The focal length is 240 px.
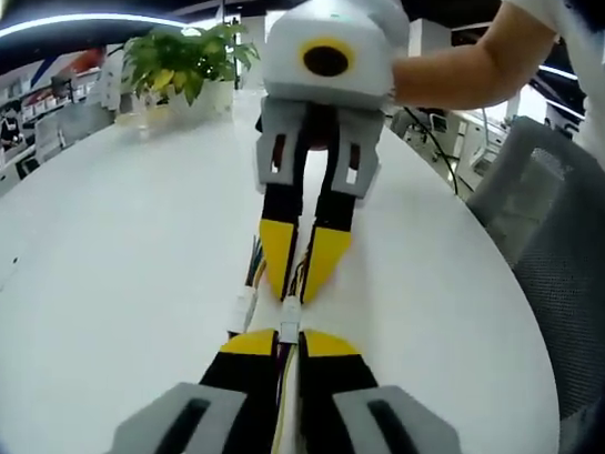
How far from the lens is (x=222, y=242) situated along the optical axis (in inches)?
7.58

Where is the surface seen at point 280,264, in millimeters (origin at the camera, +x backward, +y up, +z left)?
(-138, -22, 13)

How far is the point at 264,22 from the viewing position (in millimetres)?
3331

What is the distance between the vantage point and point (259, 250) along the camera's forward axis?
18.1 centimetres

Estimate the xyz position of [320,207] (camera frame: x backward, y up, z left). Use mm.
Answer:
(-140, 12, -11)

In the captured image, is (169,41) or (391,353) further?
(169,41)

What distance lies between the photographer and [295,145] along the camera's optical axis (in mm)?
142

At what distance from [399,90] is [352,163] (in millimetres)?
133

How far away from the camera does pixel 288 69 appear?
0.350ft

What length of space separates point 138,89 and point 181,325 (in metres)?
0.683

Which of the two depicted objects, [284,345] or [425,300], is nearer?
[284,345]

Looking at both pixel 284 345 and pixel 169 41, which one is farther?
pixel 169 41

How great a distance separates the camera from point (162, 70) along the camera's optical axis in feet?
1.262

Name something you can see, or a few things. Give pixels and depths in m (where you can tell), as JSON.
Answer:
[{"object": "small white JST connector", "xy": [289, 314], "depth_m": 0.133}, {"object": "green leafy potted plant", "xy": [187, 62], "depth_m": 0.418}, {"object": "round white table", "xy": [96, 279], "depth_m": 0.140}, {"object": "grey mesh chair", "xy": [563, 246]}]

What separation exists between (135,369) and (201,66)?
63.5cm

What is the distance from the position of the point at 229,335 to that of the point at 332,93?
0.154 metres

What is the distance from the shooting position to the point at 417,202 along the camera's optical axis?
0.268 meters

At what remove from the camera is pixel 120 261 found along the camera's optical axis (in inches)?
6.33
